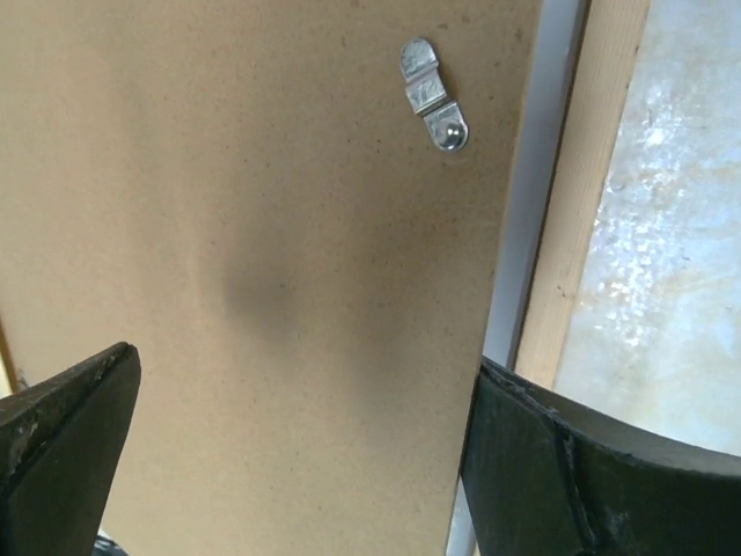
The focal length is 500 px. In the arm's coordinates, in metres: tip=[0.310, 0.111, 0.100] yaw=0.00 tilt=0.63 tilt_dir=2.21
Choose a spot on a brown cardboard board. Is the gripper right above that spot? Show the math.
Brown cardboard board: pixel (227, 217)
Spot straight below the gripper: (301, 336)
Offset right in the picture ≈ -0.030 m
Offset up in the picture ≈ 0.033 m
Picture right, in the arm's axes = (cos(yaw), sin(yaw)) = (cos(0.00), sin(0.00)) = (1.000, 0.000)
Picture up, in the arm's axes = (-sin(yaw), cos(yaw)) = (0.000, 1.000)
Move = offset right × picture right + offset up × picture up = -0.030 × (1.000, 0.000) + 0.033 × (0.000, 1.000) = (-0.030, 0.033) m
Target = tip + move = (0.310, 0.111) + (-0.030, 0.033) = (0.280, 0.144) m
Length of the move = √((-0.030)² + 0.033²) = 0.045 m
Lined up (within 0.02 m)? 0.045 ≥ 0.02, so no
